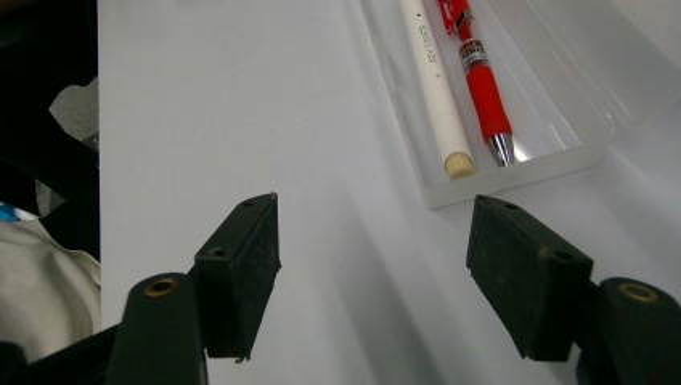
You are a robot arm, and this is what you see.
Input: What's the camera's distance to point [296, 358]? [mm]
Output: ~133 mm
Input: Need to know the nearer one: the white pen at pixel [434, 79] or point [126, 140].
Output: The white pen at pixel [434, 79]
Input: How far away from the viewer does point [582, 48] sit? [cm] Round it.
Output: ~16 cm
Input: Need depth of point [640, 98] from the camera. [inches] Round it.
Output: ~6 in
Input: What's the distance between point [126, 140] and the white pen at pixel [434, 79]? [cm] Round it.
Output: ~20 cm
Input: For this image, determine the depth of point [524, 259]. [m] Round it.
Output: ~0.07 m
